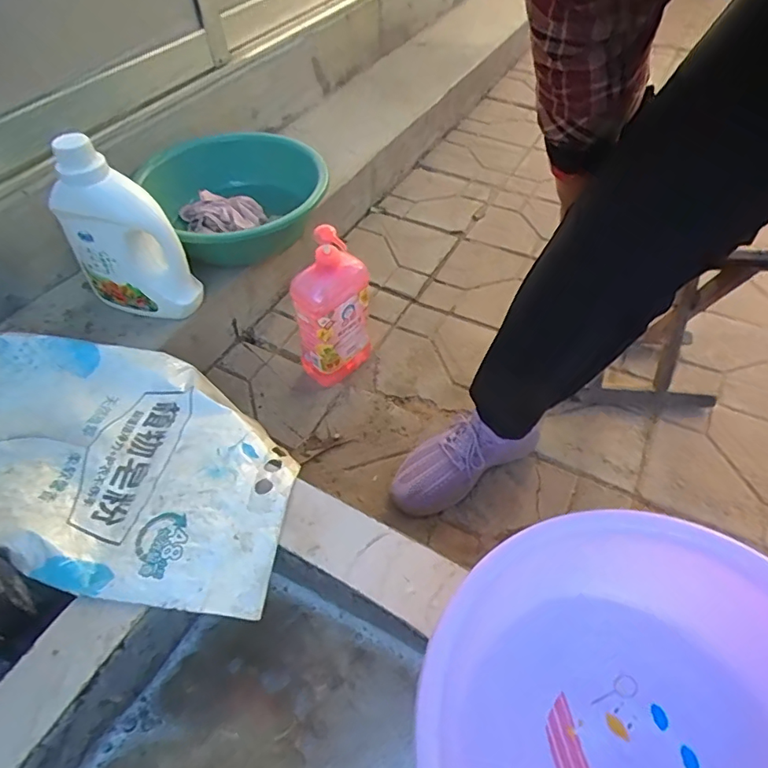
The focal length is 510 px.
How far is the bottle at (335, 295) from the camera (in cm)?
80.7
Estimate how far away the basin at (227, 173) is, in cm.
93.4
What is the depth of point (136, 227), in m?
0.696
